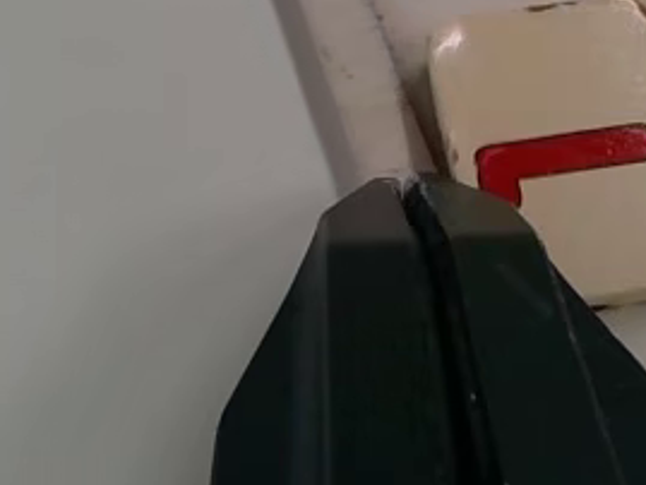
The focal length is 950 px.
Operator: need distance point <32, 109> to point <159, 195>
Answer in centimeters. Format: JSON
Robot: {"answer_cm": 2.1}
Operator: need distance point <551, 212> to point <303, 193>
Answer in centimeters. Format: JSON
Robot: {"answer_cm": 2.8}
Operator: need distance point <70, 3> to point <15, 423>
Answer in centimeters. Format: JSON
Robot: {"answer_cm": 5.3}
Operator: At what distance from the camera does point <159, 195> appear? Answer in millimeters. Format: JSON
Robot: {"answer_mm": 113}
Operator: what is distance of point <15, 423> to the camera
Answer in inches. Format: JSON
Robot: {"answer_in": 4.2}
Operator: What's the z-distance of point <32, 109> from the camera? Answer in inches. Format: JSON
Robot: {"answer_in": 4.6}
